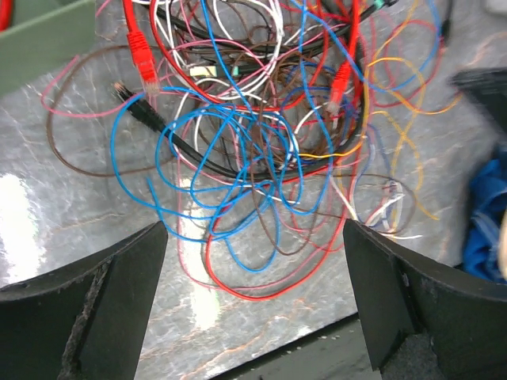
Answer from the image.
fingertips to the green tray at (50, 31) along approach axis: 86 millimetres
the red plug at (143, 58) sideways distance from gripper: Left by 75 millimetres
the blue cloth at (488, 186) fingertip range: 415 millimetres
